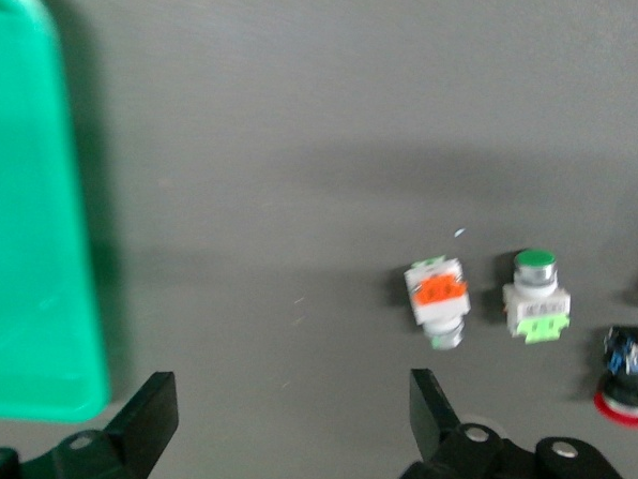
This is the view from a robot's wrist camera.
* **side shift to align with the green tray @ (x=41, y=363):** Left by 0.235 m
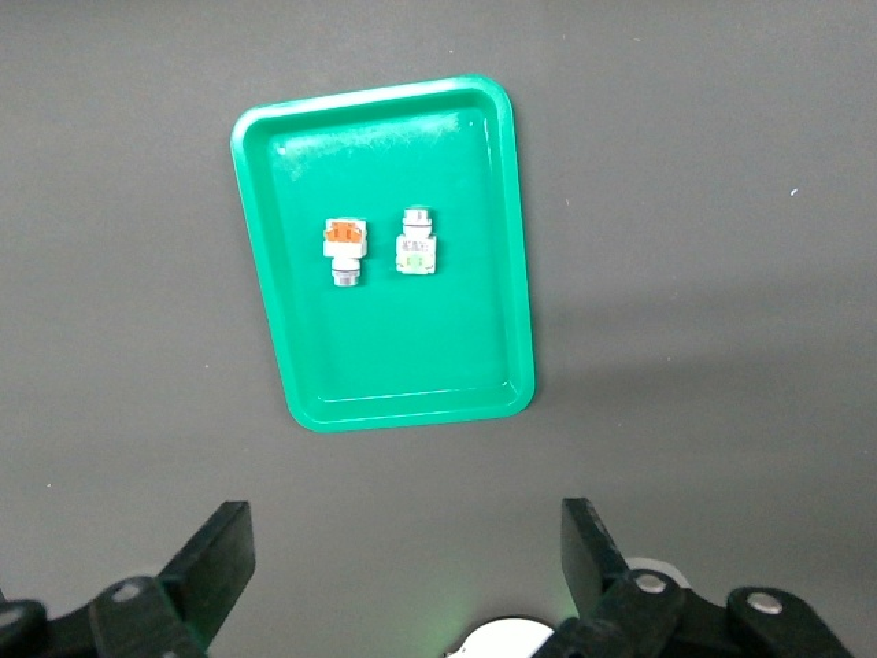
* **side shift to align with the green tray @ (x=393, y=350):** Left by 0.043 m
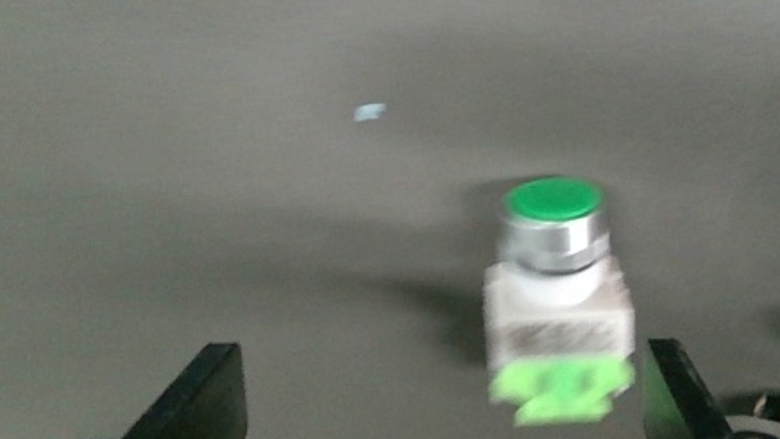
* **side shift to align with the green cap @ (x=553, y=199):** Right by 0.027 m
